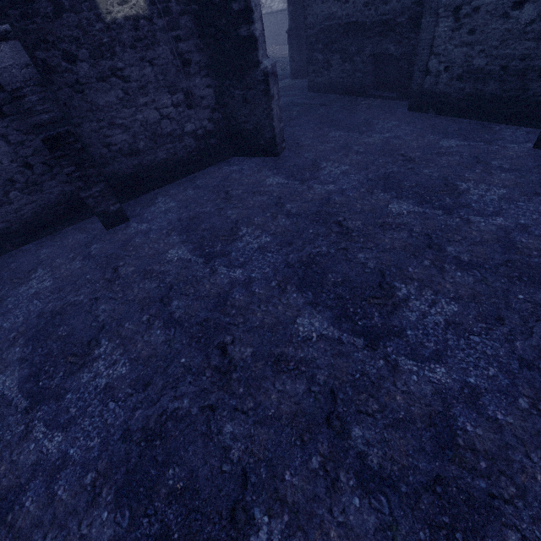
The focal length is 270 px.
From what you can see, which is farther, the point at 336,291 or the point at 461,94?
the point at 461,94

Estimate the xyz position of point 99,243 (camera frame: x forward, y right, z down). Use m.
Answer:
(6.52, -4.13, -0.66)

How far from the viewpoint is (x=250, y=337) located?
12.8 feet

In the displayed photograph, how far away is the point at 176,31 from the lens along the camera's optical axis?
21.5 ft

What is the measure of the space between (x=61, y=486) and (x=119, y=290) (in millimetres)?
3012

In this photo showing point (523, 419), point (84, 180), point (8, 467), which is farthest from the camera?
point (84, 180)

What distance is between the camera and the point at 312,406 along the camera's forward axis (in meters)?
3.12

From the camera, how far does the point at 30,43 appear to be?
541cm

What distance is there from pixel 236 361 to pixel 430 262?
11.1 ft

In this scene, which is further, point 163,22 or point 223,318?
point 163,22

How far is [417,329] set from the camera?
357 centimetres

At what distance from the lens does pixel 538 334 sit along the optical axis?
3.26 m

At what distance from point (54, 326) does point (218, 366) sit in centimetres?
329

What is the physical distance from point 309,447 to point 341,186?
17.9 ft

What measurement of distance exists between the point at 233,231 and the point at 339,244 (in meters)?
2.30

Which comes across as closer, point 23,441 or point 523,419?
point 523,419

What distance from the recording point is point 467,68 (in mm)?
7387

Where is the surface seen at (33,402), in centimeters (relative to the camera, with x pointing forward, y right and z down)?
(377, -330, 184)

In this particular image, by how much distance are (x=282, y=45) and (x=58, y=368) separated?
37408 millimetres

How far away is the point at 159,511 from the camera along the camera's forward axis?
2.67 m

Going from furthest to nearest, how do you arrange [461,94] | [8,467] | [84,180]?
[461,94]
[84,180]
[8,467]

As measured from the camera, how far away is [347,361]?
11.2 feet

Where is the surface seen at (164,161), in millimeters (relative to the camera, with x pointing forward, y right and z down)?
(7895, -3096, -3170)
